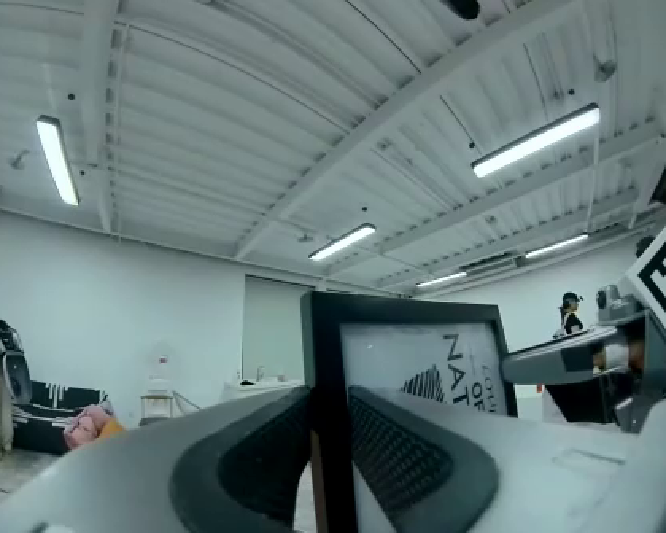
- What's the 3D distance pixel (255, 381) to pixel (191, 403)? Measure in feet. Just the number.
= 3.1
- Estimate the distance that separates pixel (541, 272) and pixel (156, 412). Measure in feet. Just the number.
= 22.4
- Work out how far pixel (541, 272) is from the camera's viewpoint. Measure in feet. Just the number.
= 13.2
